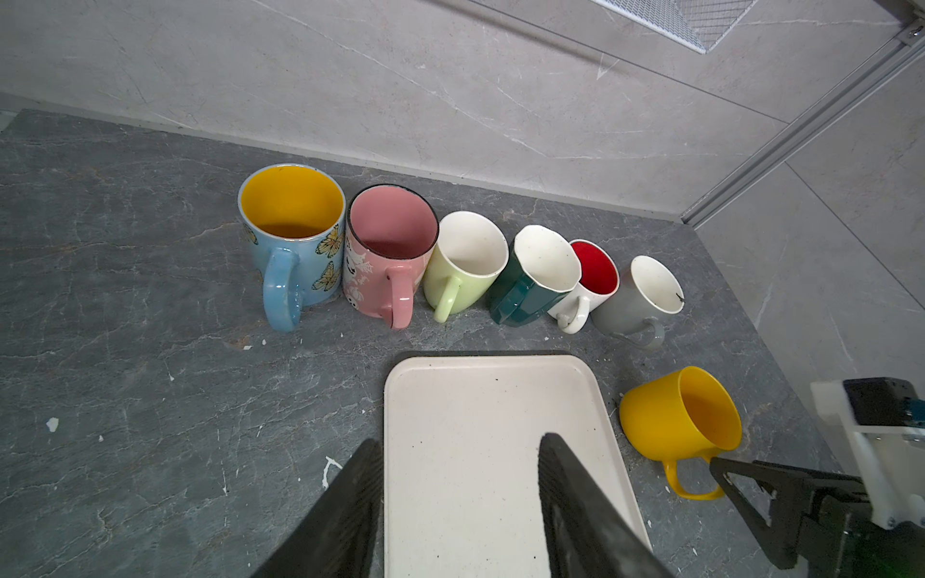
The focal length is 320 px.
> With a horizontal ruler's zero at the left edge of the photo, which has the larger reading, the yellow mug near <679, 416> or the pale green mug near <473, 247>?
the yellow mug
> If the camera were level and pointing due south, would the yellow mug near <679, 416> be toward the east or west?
west
